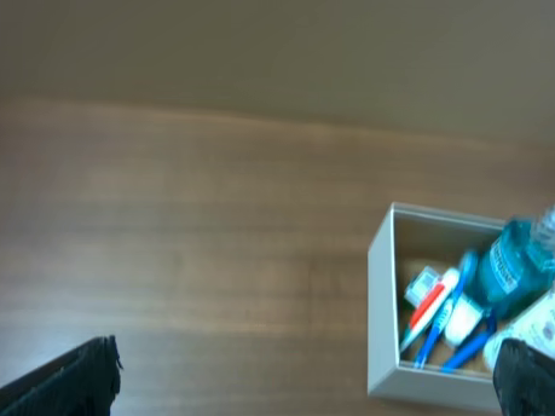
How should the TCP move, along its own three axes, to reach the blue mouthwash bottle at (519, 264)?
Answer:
Shift 224 millimetres to the right, 154 millimetres down and 283 millimetres forward.
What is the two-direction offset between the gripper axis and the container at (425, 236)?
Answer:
The in-plane displacement from the gripper axis to the container at (425, 236) amounts to 144 millimetres to the right and 163 millimetres down.
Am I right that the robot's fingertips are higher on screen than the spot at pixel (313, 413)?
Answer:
Yes.
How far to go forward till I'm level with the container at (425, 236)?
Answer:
361 millimetres.
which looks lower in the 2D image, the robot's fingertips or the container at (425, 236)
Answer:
The robot's fingertips are lower in the 2D image.
